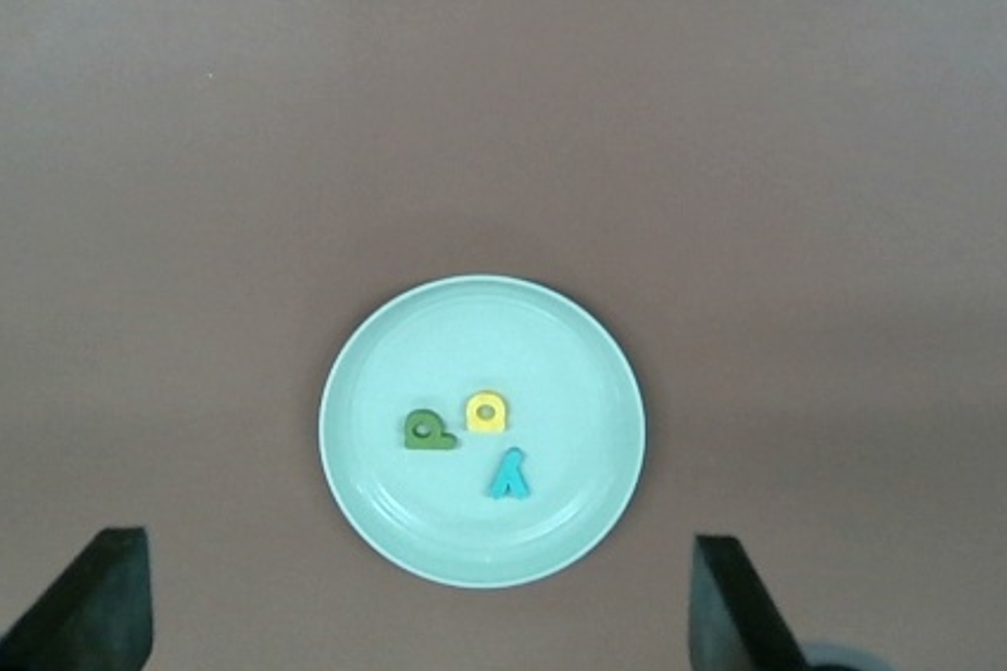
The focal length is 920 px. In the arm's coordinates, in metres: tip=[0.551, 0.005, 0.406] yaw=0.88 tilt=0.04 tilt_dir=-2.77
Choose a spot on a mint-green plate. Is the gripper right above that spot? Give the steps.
Mint-green plate: at (460, 336)
Going straight down, the gripper lands at: (491, 253)
Error right in the image ~ -0.021 m
Error up in the image ~ -0.052 m
Image right, in the arm's axes = (cos(yaw), sin(yaw)) = (cos(0.88), sin(0.88)) = (0.637, 0.771)
Image up, in the arm's axes = (-sin(yaw), cos(yaw)) = (-0.771, 0.637)
Move = error right * image right + error up * image up = -0.021 * (0.637, 0.771) + (-0.052) * (-0.771, 0.637) = (0.027, -0.049) m
Target = tip + move = (0.551, 0.005) + (0.027, -0.049) = (0.578, -0.044) m
Distance to move = sqrt(0.027**2 + (-0.049)**2) = 0.056 m
Lined up (within 0.02 m)? 0.056 >= 0.02, so no
